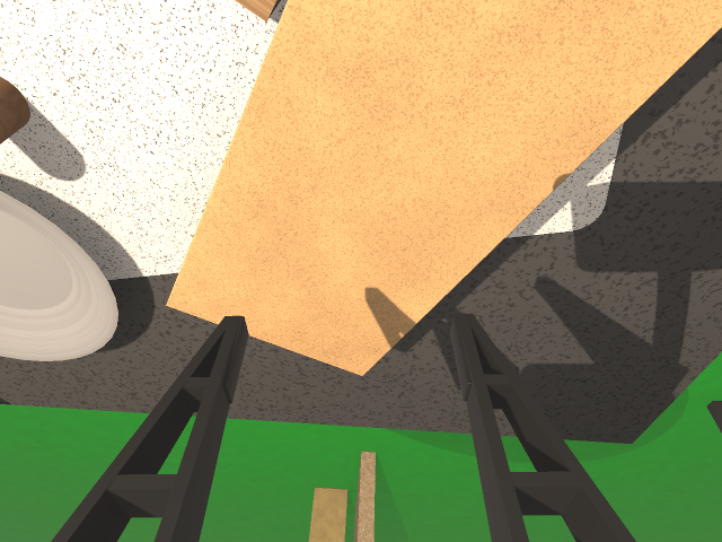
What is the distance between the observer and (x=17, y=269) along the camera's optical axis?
318 millimetres

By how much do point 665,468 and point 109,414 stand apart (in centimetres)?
267.2

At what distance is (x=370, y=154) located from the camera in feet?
0.611

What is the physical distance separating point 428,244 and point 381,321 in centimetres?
6.1

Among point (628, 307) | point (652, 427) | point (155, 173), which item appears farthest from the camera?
point (652, 427)

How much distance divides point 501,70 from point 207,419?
0.147 m

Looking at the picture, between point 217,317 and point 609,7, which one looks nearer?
point 609,7

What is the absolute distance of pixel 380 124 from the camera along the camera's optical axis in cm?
17.7

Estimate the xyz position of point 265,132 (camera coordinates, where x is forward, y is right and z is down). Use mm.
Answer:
(182, -38, -55)

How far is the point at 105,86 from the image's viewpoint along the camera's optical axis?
23.0 cm

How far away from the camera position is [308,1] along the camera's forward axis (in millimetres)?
149

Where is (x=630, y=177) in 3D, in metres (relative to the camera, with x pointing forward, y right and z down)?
(0.255, 0.150, -0.052)

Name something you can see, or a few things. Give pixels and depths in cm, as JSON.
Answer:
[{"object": "box", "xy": [411, 154], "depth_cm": 18.5}]

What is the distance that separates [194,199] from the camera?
275 mm

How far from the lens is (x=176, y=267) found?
315 mm

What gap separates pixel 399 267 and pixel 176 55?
0.148 metres

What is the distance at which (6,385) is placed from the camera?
436 millimetres

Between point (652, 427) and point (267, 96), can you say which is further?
point (652, 427)
